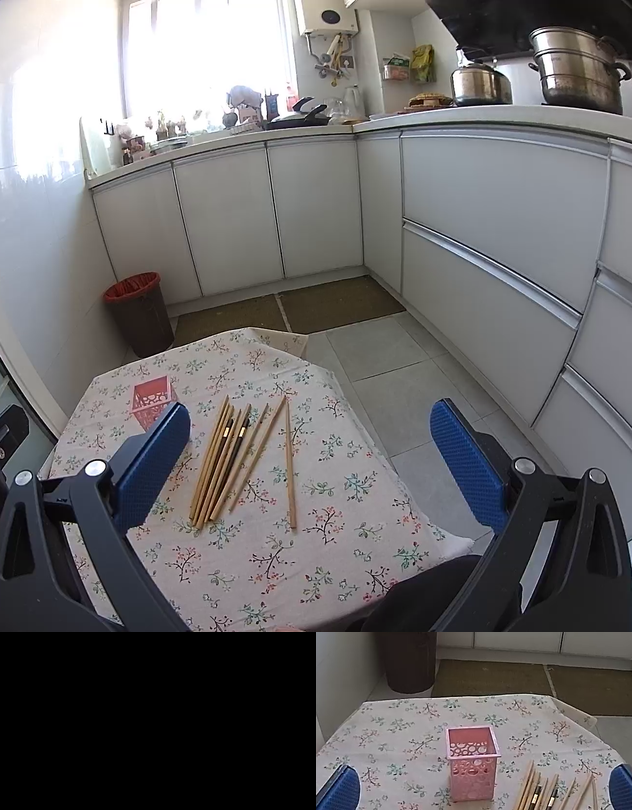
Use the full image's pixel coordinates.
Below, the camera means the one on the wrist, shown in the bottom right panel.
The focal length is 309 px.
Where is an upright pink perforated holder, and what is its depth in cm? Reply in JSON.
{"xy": [472, 763], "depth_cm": 42.8}
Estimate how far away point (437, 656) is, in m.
1.45
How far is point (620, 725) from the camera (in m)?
1.09
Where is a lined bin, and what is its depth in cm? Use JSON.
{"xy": [407, 648], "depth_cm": 110.7}
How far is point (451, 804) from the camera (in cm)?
46.5
